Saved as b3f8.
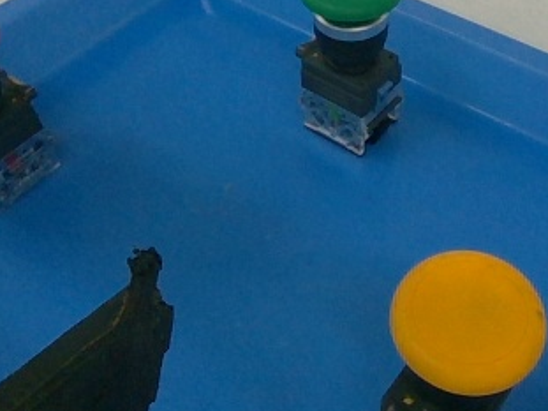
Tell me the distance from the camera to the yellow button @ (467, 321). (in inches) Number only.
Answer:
6.5
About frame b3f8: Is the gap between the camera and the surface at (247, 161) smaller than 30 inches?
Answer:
Yes
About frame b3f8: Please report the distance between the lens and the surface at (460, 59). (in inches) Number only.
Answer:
11.9
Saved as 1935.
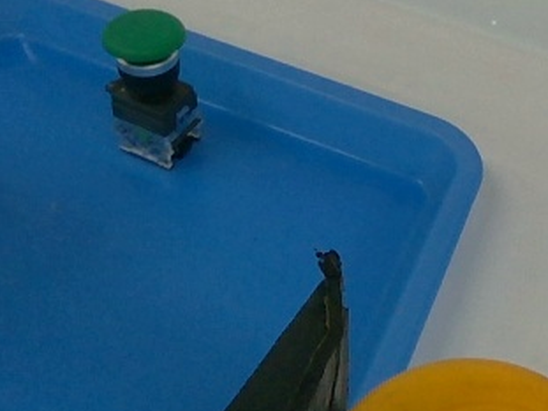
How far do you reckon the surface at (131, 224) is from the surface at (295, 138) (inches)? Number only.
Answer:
3.9
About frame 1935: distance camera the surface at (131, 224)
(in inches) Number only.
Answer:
14.1
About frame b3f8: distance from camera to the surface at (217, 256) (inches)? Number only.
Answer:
10.8
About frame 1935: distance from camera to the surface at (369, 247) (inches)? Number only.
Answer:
13.7
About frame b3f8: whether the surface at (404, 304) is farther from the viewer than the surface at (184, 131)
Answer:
No
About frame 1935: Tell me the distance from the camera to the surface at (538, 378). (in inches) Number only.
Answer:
3.0
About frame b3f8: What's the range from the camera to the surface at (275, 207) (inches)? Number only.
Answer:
11.3
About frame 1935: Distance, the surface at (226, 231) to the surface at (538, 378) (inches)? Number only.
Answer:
11.2
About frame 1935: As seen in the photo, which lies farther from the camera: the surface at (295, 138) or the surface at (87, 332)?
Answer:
surface at (295, 138)
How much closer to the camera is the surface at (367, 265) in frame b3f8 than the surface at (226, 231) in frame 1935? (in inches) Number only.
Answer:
3.5
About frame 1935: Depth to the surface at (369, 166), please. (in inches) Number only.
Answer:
15.1
